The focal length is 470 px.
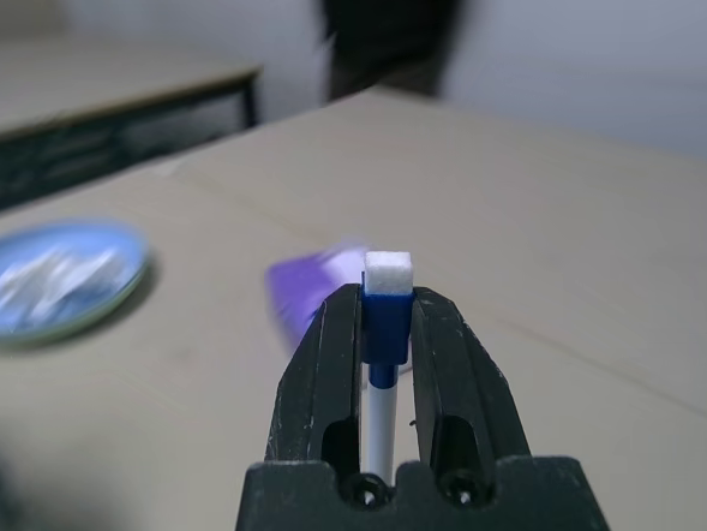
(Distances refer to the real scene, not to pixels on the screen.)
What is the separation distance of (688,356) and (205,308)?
45.0 centimetres

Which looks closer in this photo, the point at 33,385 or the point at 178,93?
the point at 33,385

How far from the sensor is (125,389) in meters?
0.387

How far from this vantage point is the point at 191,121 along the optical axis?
206.7 cm

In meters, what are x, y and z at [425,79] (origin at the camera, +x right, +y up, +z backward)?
(0.214, 0.556, -1.425)

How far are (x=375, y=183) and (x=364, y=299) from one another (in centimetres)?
61.8

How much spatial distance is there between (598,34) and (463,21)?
35.2cm

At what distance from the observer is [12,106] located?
3.429ft

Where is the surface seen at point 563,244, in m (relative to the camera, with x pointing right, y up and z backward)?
(0.254, 0.026, -0.586)

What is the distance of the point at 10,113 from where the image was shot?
3.294 feet

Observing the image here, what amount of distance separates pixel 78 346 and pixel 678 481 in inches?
19.30

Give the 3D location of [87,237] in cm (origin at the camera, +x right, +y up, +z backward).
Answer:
(-31.6, 3.4, -54.8)

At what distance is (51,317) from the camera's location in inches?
17.02

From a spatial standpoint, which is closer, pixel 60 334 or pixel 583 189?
pixel 60 334

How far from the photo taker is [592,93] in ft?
3.967

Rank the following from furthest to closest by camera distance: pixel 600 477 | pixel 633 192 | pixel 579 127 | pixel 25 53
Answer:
pixel 25 53, pixel 579 127, pixel 633 192, pixel 600 477

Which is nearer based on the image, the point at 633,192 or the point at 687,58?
the point at 633,192

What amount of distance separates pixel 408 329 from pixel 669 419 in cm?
35.0

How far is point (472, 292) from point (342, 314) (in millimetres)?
413

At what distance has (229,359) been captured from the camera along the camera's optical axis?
41.9cm

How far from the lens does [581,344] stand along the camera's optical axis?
44.2 cm

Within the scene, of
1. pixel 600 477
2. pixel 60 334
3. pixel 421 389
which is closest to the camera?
pixel 421 389

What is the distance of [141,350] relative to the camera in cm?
42.5
